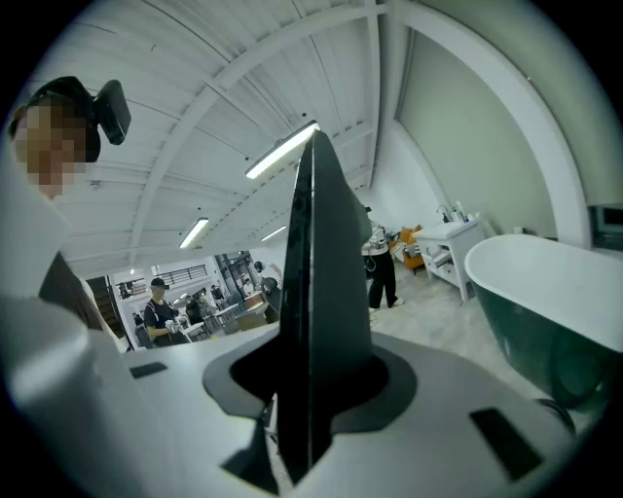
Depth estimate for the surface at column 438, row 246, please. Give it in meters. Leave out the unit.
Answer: 1.39
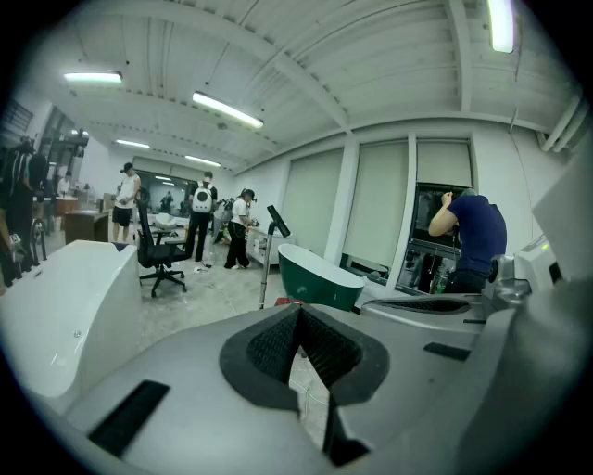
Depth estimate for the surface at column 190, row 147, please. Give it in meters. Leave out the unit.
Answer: 3.16
